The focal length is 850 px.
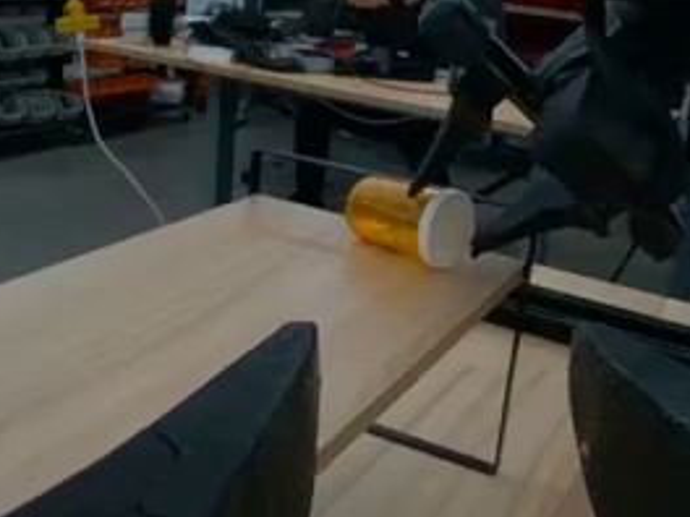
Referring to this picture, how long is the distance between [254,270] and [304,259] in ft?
0.108

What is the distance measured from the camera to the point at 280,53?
2.652 m

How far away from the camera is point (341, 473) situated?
1.830 feet

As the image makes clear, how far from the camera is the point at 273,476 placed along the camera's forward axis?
0.254 ft

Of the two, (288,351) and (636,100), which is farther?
(636,100)

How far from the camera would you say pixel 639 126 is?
0.372 metres

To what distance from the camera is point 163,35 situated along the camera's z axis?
2774 mm

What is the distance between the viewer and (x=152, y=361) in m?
0.363

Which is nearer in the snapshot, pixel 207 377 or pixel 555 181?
pixel 207 377

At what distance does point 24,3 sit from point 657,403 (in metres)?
4.496

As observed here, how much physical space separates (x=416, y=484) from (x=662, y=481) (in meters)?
0.486

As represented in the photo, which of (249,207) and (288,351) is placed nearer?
(288,351)

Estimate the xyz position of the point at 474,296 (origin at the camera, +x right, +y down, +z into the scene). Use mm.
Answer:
(71, 20, 459)

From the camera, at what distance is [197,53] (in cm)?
268.3

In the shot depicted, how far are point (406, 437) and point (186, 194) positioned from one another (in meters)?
3.214

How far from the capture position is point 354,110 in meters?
2.816

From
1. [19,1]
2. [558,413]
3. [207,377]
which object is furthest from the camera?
[19,1]

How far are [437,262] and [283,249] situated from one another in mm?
91

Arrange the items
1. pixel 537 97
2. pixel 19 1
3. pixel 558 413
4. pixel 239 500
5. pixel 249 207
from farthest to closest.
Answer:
1. pixel 19 1
2. pixel 558 413
3. pixel 249 207
4. pixel 537 97
5. pixel 239 500

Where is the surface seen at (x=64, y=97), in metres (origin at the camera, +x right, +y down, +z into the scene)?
(-1.437, -0.828, 4.362)

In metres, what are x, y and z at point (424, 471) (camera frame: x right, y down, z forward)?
(0.053, 0.140, 0.564)

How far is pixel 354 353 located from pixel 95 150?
412.1 cm

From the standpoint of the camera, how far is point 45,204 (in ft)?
11.430
